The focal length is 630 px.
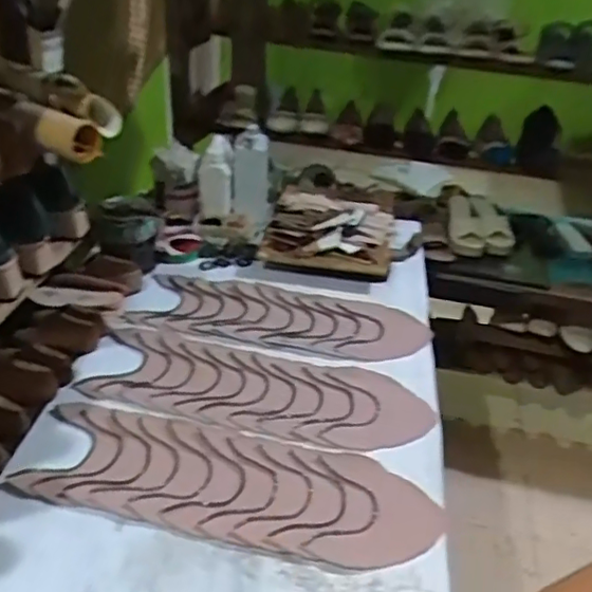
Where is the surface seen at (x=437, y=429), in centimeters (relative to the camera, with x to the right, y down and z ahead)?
(20.5, 19.5, 91.1)

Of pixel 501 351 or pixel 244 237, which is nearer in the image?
pixel 244 237

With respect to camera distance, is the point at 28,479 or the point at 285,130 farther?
the point at 285,130

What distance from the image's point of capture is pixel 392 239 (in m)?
1.363

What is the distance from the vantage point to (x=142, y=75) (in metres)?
2.117

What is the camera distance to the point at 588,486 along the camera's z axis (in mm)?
1842

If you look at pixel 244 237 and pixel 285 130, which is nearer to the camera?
pixel 244 237

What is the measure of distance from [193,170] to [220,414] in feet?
2.006

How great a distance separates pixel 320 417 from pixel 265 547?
0.226 metres

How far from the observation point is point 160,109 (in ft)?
6.746

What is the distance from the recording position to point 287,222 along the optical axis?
1.300m

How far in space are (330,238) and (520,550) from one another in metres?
1.043

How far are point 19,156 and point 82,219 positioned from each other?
0.232 meters

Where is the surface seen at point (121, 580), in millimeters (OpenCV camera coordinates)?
(-199, 324, 711)

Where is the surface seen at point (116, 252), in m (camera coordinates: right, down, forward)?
(-0.348, -0.085, 1.217)

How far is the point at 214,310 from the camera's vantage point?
3.713 feet

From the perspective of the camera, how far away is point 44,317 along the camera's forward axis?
102.3 centimetres

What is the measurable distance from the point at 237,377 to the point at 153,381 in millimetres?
130

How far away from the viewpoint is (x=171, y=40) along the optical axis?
5.632 feet

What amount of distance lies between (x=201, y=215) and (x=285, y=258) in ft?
0.928

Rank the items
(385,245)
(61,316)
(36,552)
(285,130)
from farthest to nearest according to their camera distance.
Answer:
(285,130), (385,245), (61,316), (36,552)

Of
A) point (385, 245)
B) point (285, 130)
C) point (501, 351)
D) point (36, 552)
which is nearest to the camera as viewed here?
point (36, 552)

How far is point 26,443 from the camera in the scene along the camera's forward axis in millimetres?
854
